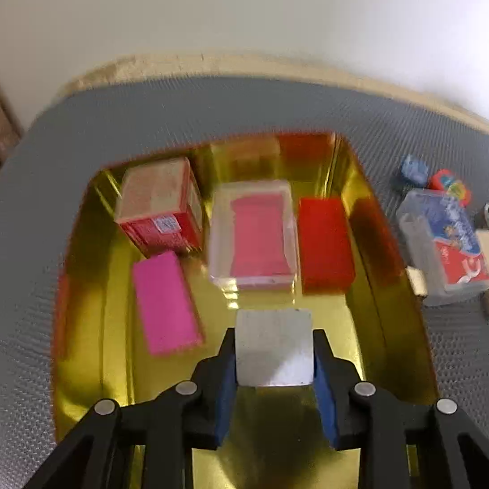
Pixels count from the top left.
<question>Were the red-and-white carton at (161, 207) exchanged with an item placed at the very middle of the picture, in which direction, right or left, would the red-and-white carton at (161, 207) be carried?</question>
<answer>Right.</answer>
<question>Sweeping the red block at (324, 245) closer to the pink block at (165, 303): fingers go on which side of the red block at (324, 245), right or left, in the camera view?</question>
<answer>Right.</answer>
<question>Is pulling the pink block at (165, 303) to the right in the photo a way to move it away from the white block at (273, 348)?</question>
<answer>No.</answer>
